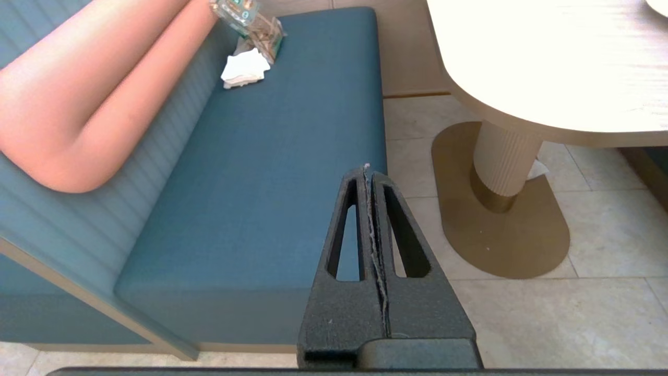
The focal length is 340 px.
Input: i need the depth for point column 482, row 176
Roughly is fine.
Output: 113cm
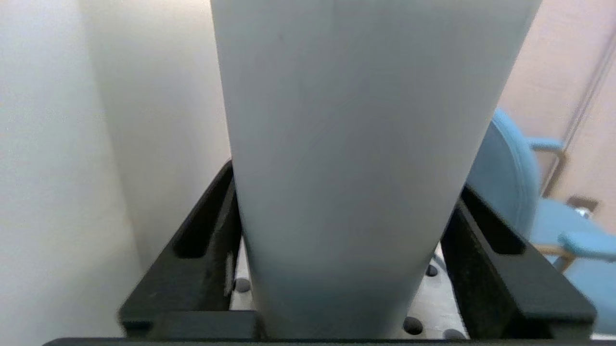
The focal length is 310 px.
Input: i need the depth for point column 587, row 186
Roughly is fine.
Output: 120cm
